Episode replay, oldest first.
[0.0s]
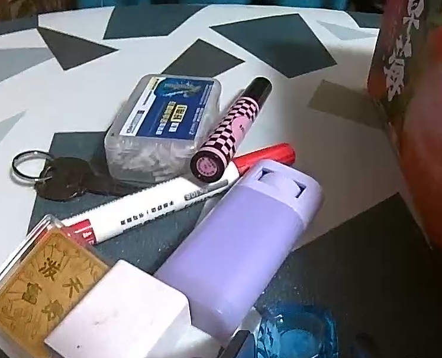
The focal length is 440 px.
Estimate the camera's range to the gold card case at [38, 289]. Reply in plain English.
The camera is 16.9 cm from the gold card case at [38, 289].

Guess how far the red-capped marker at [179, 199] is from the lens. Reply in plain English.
Roughly 21.2 cm.

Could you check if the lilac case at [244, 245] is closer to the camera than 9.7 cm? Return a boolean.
False

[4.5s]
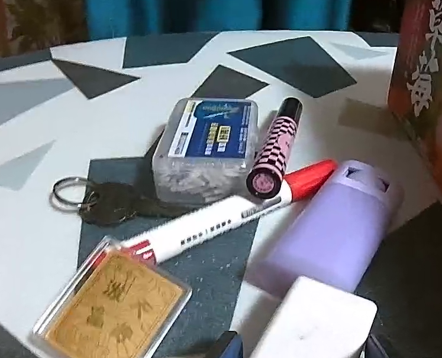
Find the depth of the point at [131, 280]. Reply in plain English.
It's roughly 17.7 cm from the lens.

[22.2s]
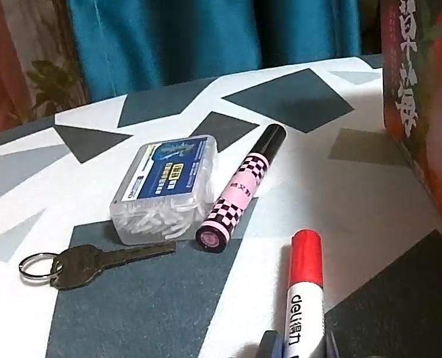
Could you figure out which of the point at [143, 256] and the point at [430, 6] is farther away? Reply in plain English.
I think the point at [143, 256].

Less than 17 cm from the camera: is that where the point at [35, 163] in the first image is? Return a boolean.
False

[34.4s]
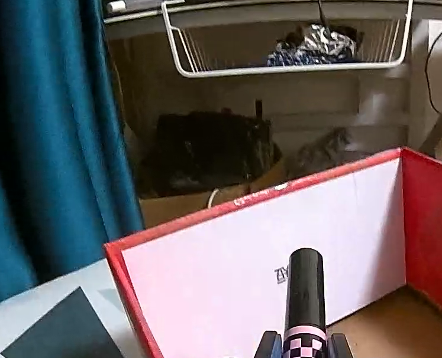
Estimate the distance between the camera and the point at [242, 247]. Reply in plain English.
Estimated at 26.7 cm.

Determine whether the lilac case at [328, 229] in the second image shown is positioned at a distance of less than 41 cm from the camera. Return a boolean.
True

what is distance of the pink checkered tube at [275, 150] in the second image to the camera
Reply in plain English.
I'd say 22.4 cm.

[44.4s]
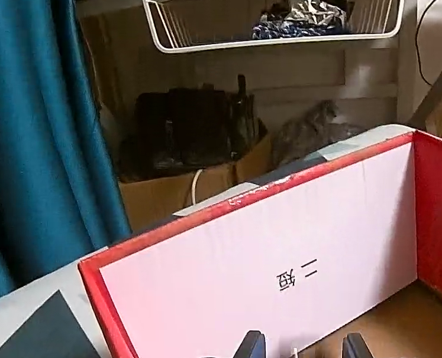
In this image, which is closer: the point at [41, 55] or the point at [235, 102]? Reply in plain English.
The point at [41, 55] sits closer.

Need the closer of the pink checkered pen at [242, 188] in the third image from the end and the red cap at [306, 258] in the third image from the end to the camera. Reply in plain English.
The red cap is closer.

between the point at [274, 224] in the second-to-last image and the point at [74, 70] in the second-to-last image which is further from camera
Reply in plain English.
The point at [74, 70] in the second-to-last image, I'd say.

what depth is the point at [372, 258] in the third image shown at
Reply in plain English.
19.9 cm or so.

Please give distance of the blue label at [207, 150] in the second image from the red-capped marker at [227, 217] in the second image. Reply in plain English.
I'd say 4.1 cm.

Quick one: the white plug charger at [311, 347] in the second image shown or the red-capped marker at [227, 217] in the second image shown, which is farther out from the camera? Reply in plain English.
My answer is the red-capped marker.

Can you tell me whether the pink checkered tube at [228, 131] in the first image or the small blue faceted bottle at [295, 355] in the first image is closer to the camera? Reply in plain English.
The small blue faceted bottle sits closer.

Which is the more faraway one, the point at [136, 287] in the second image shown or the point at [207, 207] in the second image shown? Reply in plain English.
The point at [207, 207] in the second image shown is farther.

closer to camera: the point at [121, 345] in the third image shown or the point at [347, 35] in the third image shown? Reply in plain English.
The point at [121, 345] in the third image shown, I think.

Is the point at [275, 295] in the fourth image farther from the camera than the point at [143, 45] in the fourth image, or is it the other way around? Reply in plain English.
The point at [143, 45] in the fourth image is further.

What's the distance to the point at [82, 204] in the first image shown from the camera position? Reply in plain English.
Maybe 22.4 cm.

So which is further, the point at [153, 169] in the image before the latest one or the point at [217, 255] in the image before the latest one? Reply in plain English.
the point at [153, 169] in the image before the latest one

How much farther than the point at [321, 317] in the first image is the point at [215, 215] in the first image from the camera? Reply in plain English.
The gap is 3.0 cm.

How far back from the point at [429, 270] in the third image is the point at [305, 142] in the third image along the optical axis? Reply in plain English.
by 12.7 cm

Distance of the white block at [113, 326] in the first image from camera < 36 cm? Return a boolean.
True

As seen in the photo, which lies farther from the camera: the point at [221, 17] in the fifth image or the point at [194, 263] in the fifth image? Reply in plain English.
That would be the point at [221, 17] in the fifth image.

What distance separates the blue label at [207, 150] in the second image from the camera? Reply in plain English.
The blue label at [207, 150] in the second image sits about 23.1 cm away.

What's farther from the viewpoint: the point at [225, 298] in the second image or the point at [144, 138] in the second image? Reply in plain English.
the point at [144, 138] in the second image

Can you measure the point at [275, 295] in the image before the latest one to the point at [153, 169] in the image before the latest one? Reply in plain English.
Roughly 68.5 cm in a straight line.

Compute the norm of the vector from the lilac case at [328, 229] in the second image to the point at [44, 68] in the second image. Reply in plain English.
approx 35.4 cm

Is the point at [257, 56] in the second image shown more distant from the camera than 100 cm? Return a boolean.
False

